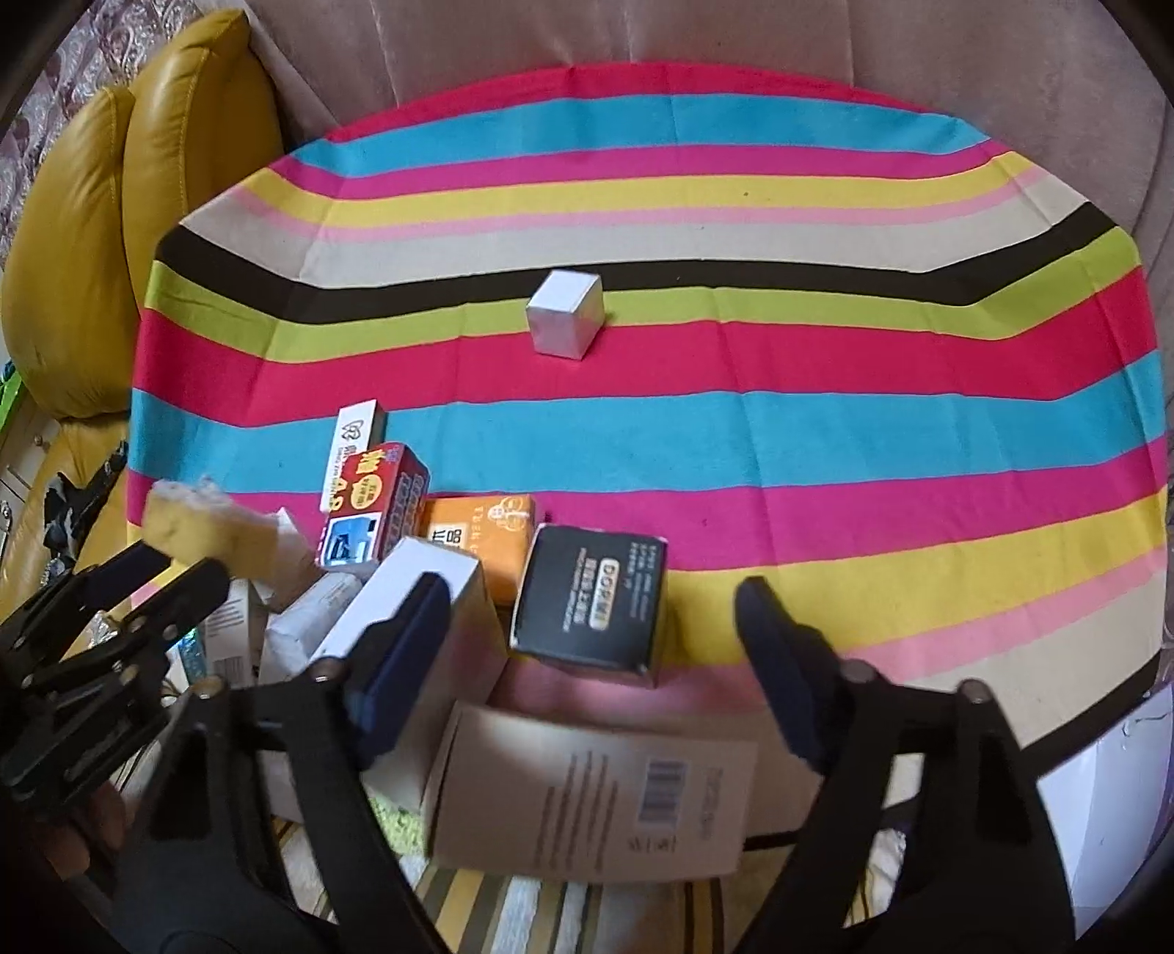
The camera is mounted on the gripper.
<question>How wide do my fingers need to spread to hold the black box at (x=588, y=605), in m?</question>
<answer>0.039</answer>
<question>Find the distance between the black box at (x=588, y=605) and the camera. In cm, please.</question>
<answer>11.7</answer>
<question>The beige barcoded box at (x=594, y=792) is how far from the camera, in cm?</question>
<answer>9.9</answer>
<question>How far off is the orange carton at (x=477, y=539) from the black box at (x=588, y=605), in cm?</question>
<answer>8.7</answer>
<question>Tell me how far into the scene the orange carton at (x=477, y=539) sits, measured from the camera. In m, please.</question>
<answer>0.189</answer>
